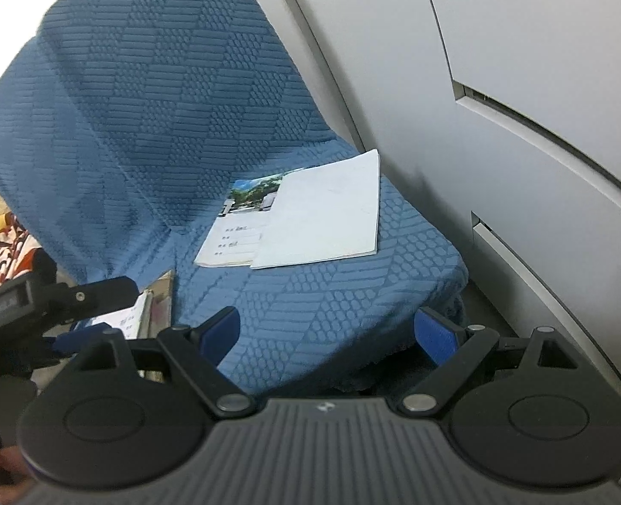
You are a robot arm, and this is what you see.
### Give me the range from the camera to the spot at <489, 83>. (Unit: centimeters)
22.2 centimeters

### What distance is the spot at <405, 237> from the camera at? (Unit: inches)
12.9 inches

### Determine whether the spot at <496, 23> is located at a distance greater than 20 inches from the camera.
No

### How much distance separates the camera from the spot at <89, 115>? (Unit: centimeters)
38.9 centimeters

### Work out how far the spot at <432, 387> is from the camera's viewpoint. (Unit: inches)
2.4 inches

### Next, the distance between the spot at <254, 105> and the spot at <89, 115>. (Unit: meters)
0.284 meters

